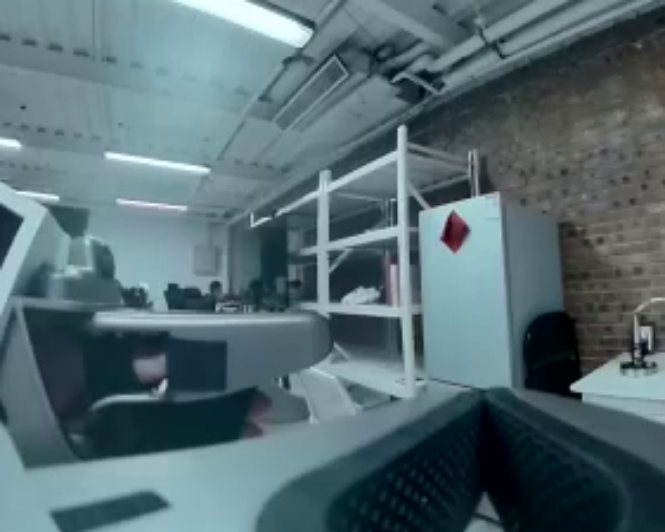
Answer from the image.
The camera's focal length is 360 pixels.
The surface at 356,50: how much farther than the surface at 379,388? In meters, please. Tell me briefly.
Approximately 0.4 meters.
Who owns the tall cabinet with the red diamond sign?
Can't tell from the photo
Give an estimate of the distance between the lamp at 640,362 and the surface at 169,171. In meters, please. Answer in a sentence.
They're about 5.5 meters apart.
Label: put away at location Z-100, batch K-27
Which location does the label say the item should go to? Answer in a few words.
Location Z-100
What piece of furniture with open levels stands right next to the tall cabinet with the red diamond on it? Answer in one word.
Shelves
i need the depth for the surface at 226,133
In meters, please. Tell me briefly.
Looks like 4.1 meters.
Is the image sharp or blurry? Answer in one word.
Blurry
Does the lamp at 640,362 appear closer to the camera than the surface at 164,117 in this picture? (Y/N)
Y
